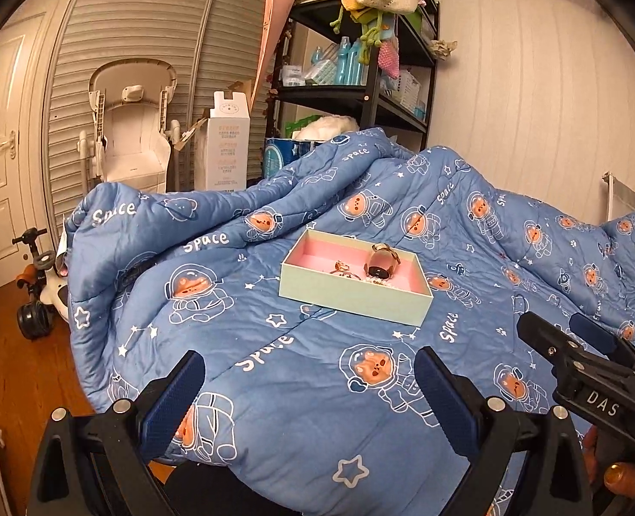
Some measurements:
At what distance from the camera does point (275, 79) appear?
Around 94.0 cm
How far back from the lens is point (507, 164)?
Around 112.1 cm
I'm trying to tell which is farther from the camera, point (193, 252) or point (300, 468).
Point (193, 252)
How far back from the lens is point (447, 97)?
Around 120.8 cm
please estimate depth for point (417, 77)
Around 124.6 cm
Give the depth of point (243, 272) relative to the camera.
Around 36.8 cm
